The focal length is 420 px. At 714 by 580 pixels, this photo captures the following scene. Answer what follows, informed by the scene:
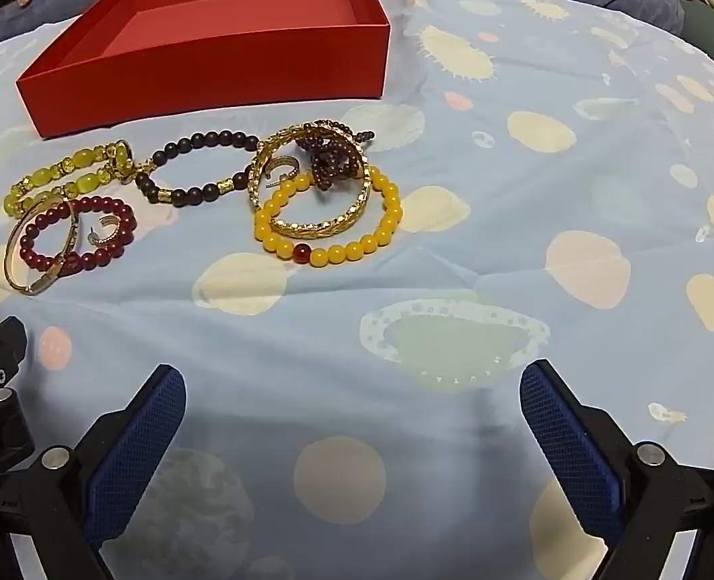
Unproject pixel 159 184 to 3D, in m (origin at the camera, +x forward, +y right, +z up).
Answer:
(0.194, -0.103, 0.053)

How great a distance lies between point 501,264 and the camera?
17.2cm

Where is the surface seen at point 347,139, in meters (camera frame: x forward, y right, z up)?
(0.184, -0.004, 0.069)

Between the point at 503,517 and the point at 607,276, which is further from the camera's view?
the point at 607,276

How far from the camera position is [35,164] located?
202 millimetres

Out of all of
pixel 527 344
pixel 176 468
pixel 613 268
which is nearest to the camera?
pixel 176 468

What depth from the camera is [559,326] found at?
156 mm

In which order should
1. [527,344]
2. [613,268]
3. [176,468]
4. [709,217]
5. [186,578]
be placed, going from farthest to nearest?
[709,217]
[613,268]
[527,344]
[176,468]
[186,578]

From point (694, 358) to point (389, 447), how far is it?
148 mm

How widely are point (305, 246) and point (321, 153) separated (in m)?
0.051

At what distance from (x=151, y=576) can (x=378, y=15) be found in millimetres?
303

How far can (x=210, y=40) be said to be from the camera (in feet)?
0.607

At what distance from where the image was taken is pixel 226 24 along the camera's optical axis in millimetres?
299

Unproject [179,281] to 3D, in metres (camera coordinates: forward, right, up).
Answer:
(0.164, -0.074, 0.003)

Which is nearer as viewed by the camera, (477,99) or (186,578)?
(186,578)

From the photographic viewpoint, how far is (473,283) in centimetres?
16.7

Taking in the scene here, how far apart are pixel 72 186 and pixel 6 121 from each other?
0.159m

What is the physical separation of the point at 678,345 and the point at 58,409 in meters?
0.267

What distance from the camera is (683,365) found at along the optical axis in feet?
0.474

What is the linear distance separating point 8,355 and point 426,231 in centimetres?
17.8

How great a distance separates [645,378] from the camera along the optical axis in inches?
5.61

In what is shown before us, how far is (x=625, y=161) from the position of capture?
216 millimetres

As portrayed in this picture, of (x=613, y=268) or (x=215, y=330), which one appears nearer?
(x=215, y=330)
